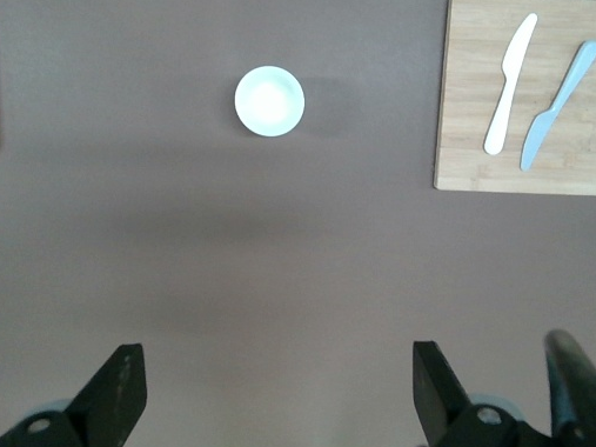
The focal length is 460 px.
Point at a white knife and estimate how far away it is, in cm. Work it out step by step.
Location: (519, 46)
Edge pixels: (489, 153), (525, 17)
Size in the image = √((525 - 489)² + (153 - 17)²) = 141 px
Physical size ≈ 16.6 cm
Depth = focal length × physical size / size in the image = 460 × 16.6 / 141 = 54.2 cm
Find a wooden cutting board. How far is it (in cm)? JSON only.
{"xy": [589, 157], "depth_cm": 56.8}
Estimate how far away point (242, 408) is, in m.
0.658
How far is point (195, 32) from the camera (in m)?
0.566
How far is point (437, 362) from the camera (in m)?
0.130
